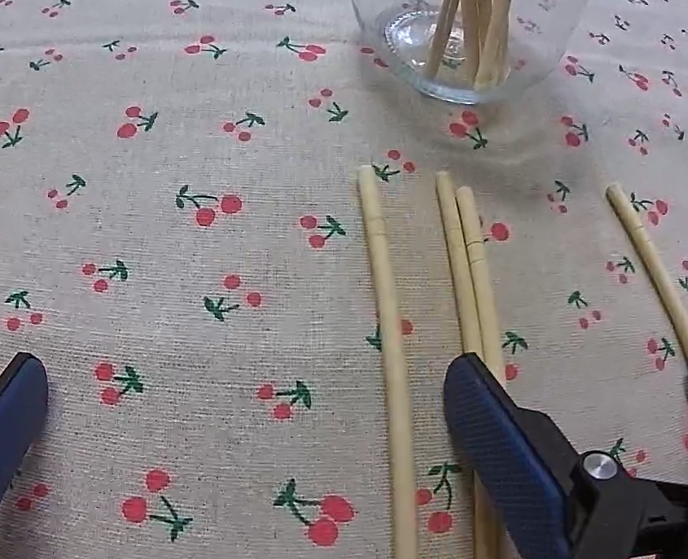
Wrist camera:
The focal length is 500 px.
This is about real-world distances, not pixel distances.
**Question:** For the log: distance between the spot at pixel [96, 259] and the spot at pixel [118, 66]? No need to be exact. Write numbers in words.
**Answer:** Eight centimetres

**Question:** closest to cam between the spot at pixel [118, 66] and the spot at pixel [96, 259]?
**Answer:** The spot at pixel [96, 259]

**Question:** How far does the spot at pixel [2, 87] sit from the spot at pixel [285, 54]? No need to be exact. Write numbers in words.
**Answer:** Eleven centimetres

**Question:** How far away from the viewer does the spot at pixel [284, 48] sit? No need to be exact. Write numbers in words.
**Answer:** Seventeen centimetres

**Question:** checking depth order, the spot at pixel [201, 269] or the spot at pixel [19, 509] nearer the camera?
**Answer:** The spot at pixel [19, 509]

